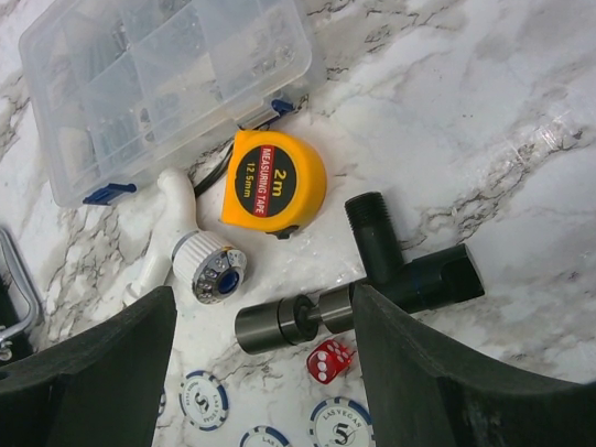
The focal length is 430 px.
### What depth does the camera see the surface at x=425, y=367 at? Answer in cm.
7.9cm

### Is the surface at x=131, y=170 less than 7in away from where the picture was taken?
No

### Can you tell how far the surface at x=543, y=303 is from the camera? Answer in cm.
19.7cm

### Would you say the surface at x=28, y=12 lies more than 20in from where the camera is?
No

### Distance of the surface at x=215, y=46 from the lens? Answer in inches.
9.2in

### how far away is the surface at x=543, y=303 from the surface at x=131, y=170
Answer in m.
0.237m

